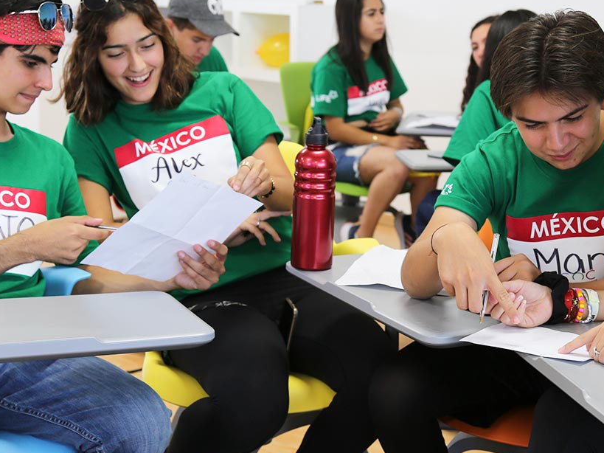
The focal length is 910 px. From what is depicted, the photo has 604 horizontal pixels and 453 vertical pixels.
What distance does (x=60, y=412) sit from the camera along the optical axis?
1.65 metres

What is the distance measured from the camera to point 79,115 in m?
2.14

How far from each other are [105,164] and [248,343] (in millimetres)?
606

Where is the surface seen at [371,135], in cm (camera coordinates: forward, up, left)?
(410, 41, -31)

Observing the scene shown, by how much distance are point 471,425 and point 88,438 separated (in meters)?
0.69

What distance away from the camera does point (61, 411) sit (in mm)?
1655

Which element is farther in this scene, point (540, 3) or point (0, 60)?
point (540, 3)

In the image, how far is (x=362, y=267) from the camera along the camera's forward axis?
1792 mm

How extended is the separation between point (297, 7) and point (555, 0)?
1.57m

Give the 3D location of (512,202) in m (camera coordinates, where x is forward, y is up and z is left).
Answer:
(1.76, 0.05, -0.41)

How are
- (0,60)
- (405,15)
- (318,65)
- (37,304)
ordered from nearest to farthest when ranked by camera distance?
(37,304), (0,60), (318,65), (405,15)

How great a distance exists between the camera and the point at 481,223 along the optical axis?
176 centimetres

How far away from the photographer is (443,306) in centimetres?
159

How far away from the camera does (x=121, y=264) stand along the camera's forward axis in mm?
1683

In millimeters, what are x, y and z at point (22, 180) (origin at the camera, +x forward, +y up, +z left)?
(1864, 92, 552)

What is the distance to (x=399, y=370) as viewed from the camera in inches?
67.1

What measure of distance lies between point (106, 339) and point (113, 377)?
47 centimetres

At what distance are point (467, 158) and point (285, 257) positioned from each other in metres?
0.56

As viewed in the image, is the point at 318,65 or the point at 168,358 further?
the point at 318,65

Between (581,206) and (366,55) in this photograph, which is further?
(366,55)

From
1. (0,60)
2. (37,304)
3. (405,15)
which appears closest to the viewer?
(37,304)

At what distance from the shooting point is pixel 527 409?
1715 mm

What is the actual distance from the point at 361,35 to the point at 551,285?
9.30ft
